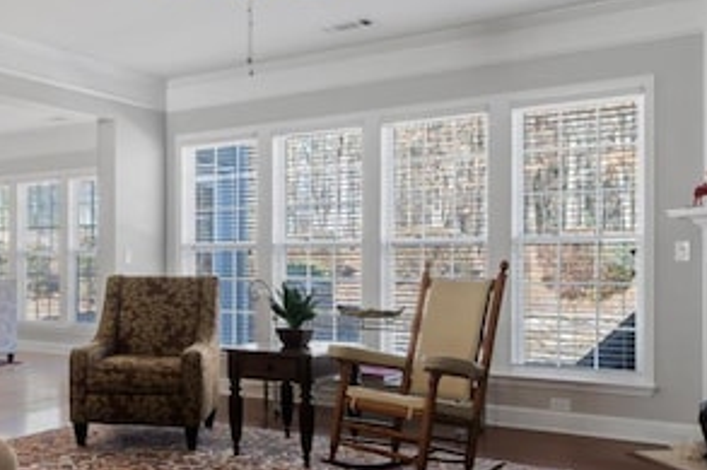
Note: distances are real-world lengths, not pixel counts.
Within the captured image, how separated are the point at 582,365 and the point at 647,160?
4.39ft

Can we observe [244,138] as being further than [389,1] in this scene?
Yes

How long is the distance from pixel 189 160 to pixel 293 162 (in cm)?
104

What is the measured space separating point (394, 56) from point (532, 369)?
2.41 meters

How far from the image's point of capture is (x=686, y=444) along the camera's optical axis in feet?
16.7

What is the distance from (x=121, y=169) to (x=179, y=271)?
3.36 ft

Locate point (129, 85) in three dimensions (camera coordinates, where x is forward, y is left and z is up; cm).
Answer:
(667, 189, 126)

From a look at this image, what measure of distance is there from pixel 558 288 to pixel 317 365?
1823 mm

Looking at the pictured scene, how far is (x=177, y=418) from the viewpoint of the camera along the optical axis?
177 inches

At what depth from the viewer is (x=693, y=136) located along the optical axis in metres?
5.25

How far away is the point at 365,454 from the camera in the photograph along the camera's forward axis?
182 inches

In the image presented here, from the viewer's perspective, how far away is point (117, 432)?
4.93 m

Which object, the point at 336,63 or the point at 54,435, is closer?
the point at 54,435

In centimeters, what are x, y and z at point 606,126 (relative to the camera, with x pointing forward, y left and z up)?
(555, -155, 68)

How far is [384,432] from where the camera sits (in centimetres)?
421

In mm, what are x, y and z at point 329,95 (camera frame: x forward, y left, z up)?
(6403, 213, 1078)

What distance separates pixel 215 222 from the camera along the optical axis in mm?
6892

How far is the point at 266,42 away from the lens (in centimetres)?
603

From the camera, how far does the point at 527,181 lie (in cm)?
577

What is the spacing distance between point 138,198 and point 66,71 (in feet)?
4.19
